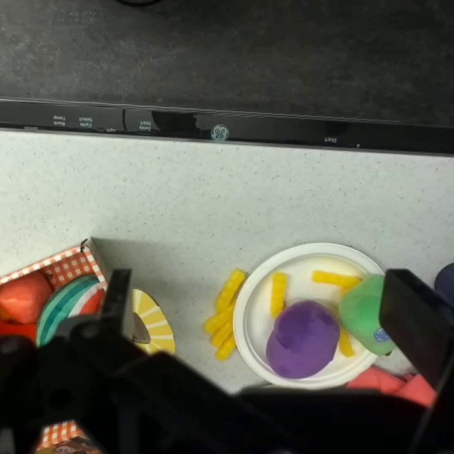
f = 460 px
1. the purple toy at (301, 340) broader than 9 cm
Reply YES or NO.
NO
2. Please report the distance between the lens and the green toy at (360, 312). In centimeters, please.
45.7 cm
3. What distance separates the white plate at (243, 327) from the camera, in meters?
0.503 m
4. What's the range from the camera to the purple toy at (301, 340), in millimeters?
458 mm
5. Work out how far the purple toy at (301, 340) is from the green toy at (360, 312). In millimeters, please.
65 mm
